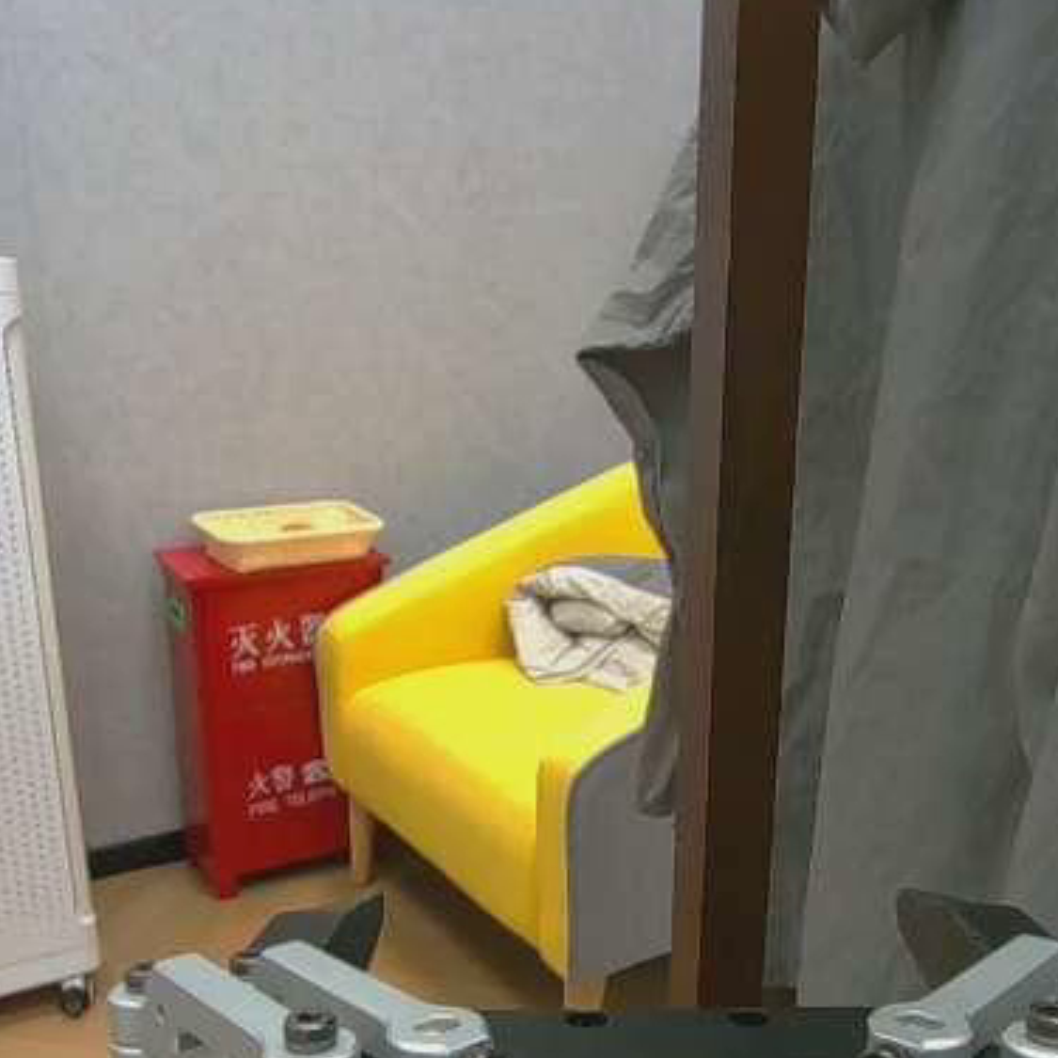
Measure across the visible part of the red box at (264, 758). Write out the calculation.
Real size ≈ 53.4 cm
Edge pixels: (261, 874), (270, 572)
Size in the image = sqrt((270 - 261)^2 + (874 - 572)^2) = 302 px
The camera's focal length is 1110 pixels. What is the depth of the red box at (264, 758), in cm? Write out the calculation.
Distance from the camera = focal length * real size / size in the image = 1110 * 53.4 / 302 = 196.3 cm
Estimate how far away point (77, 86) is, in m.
1.684
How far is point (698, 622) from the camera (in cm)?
49.0
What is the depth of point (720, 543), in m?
0.467
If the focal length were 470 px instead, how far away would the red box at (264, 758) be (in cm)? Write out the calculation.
Distance from the camera = focal length * real size / size in the image = 470 * 53.4 / 302 = 83.1 cm
